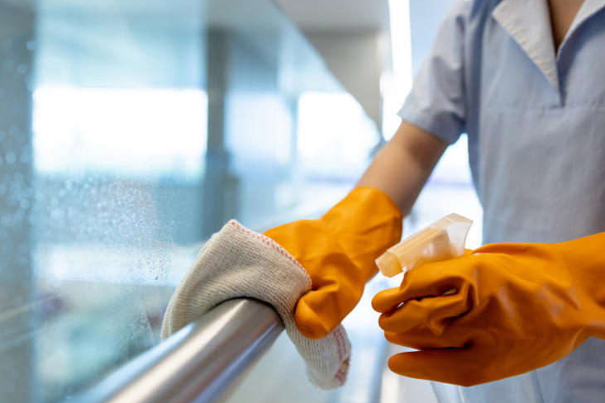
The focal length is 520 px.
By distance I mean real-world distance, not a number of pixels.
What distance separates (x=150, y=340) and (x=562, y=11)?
851mm

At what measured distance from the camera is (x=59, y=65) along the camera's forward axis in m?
0.49

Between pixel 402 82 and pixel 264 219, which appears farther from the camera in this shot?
pixel 402 82

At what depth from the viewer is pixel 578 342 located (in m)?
0.55

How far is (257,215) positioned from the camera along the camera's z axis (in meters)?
1.35

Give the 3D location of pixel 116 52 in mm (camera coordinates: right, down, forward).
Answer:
(-190, -153, 534)

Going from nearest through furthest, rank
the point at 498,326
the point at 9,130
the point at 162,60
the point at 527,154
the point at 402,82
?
1. the point at 9,130
2. the point at 498,326
3. the point at 162,60
4. the point at 527,154
5. the point at 402,82

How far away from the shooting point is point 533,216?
0.89m

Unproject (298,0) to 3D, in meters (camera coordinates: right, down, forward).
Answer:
(-0.02, -0.97, 2.50)

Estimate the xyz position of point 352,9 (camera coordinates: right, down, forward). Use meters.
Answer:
(0.25, -0.97, 2.62)

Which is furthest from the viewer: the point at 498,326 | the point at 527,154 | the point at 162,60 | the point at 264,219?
the point at 264,219

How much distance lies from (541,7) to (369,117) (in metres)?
2.22

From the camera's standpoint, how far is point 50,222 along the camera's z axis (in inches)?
16.8

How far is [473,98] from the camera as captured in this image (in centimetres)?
99

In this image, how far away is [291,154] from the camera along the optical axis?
176 centimetres

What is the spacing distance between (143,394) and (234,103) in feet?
2.65

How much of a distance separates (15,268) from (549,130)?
788 millimetres

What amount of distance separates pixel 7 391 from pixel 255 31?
0.80 meters

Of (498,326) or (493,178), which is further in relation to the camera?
(493,178)

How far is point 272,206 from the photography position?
155 cm

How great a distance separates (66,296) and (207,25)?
1.62 feet

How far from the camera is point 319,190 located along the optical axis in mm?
2351

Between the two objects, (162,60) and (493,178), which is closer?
(162,60)
